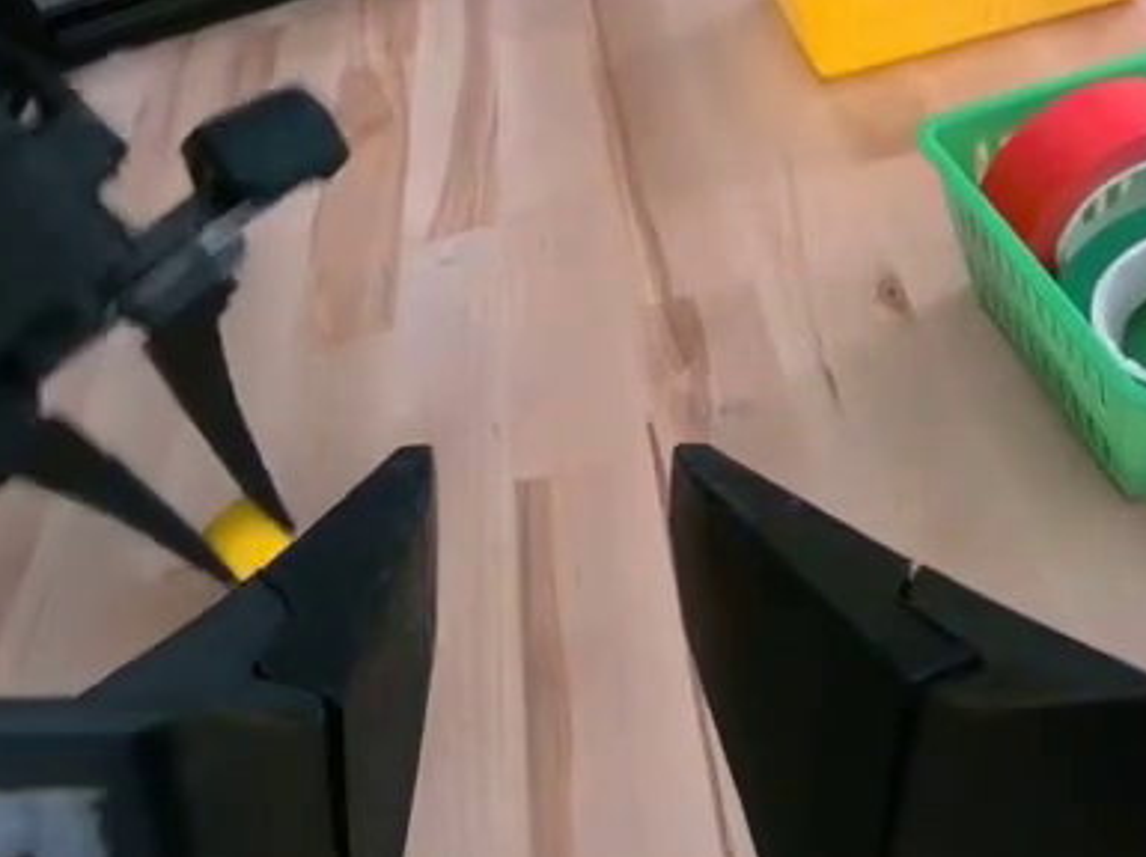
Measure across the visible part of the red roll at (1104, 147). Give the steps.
Actual size ~ 3.3 cm
Endpoints: (1080, 91), (1130, 209)
Apparent size = sqrt((1130 - 1080)**2 + (209 - 91)**2) = 128 px
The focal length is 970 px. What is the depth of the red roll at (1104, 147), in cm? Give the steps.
Depth = focal length * actual size / apparent size = 970 * 3.3 / 128 = 25.0 cm
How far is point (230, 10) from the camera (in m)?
0.63
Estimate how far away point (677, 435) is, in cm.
29.6
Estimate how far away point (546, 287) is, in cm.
36.1
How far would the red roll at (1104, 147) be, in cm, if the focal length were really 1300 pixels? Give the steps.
Depth = focal length * actual size / apparent size = 1300 * 3.3 / 128 = 33.5 cm
